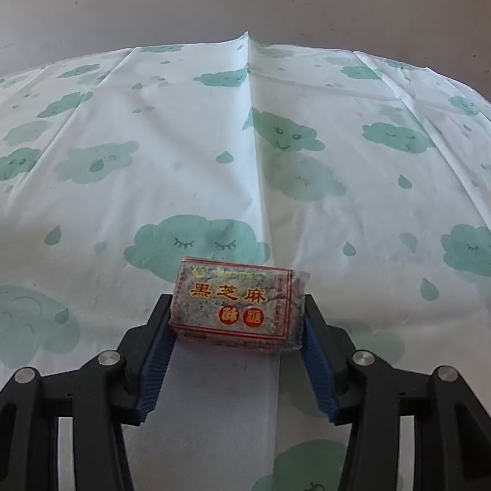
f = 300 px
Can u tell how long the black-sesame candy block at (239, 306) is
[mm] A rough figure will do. 49
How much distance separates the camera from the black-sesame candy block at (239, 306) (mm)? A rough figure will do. 105
